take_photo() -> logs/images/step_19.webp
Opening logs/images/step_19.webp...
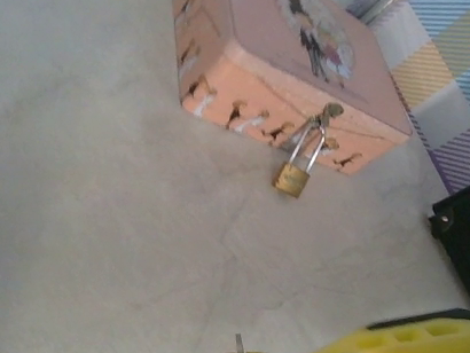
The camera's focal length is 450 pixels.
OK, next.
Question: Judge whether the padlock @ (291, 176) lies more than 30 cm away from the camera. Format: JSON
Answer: {"result": true}

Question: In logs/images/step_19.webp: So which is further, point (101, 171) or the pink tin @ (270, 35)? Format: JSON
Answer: {"result": "pink tin @ (270, 35)"}

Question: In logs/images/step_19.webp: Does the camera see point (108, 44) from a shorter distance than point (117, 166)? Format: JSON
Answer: {"result": false}

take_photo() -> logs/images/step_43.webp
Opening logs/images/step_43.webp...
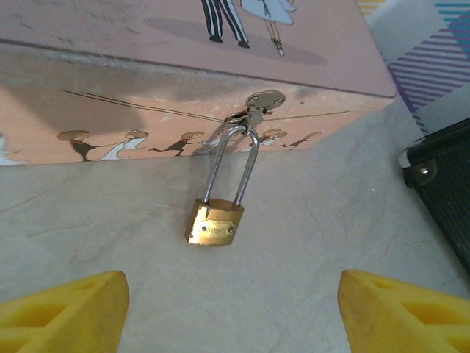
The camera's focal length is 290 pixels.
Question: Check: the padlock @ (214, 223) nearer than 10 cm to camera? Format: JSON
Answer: {"result": false}

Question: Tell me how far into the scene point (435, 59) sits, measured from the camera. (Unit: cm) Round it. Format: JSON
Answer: {"result_cm": 43}

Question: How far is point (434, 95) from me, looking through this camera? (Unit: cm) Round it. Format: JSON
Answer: {"result_cm": 45}

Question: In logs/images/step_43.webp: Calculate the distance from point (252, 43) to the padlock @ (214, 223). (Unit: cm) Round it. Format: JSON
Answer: {"result_cm": 10}

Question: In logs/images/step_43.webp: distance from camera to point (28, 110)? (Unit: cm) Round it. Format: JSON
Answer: {"result_cm": 10}

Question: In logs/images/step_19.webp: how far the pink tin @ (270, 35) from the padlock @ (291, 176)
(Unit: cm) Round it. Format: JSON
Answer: {"result_cm": 13}

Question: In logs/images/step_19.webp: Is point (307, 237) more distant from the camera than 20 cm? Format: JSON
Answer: {"result": true}

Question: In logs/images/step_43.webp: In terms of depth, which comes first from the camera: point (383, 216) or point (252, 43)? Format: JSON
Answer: {"result": "point (252, 43)"}

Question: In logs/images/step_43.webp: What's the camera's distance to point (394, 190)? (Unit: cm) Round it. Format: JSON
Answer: {"result_cm": 32}

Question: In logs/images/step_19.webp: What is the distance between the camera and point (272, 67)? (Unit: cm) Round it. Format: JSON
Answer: {"result_cm": 37}

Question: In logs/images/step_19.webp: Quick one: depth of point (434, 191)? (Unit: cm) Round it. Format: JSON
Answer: {"result_cm": 67}

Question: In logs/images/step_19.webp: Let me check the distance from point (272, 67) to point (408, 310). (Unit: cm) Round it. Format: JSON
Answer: {"result_cm": 30}

